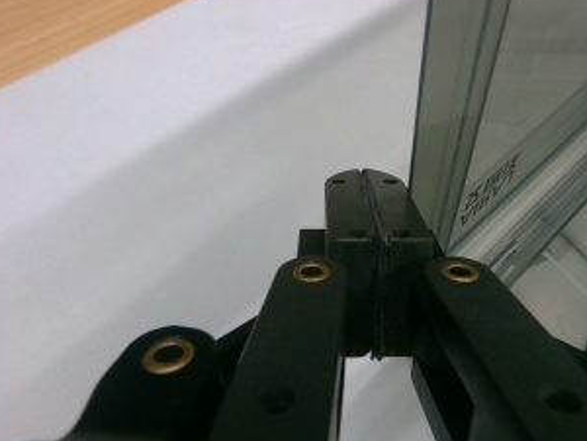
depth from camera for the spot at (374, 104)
Approximately 20.6 centimeters.
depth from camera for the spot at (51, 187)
Approximately 17.8 centimeters.
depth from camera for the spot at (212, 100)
Approximately 20.0 centimeters.
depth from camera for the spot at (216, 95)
Approximately 20.1 centimeters.
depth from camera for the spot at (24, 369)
Approximately 15.0 centimeters.
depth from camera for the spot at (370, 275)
Approximately 8.5 centimeters.
